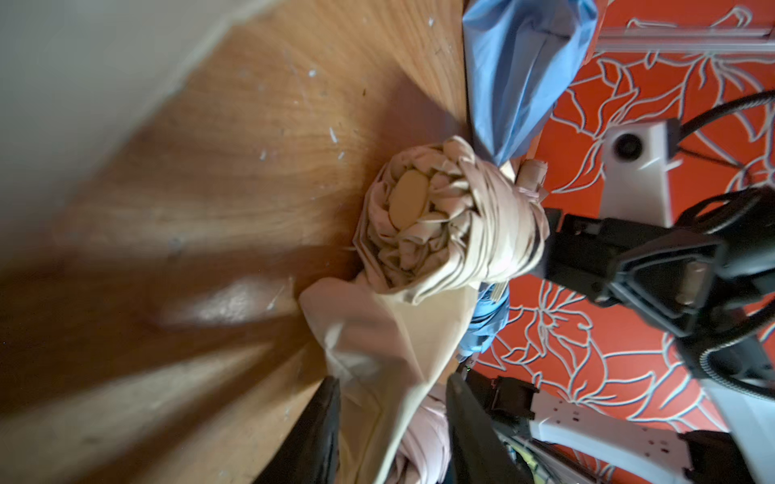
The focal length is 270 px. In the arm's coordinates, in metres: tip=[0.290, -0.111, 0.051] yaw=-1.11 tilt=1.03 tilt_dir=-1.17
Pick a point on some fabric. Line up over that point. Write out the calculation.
Fabric: at (526, 39)
Going straight down, the gripper lands at: (315, 340)
Error right in the picture ≈ 0.126 m
Error up in the picture ≈ 0.104 m
Picture right, in the arm's axes = (cos(yaw), sin(yaw)) = (cos(-1.11), sin(-1.11)) = (0.445, -0.896)
Picture up, in the arm's axes = (-sin(yaw), cos(yaw)) = (0.896, 0.445)
Move = error right × picture right + error up × picture up = 0.126 × (0.445, -0.896) + 0.104 × (0.896, 0.445) = (0.149, -0.067) m
Goal = tip + move = (0.290, -0.111) + (0.149, -0.067) = (0.439, -0.178) m
Distance to move = √(0.149² + (-0.067)²) = 0.163 m
Lined up before the move (within 0.02 m)? 0.163 ≥ 0.02, so no
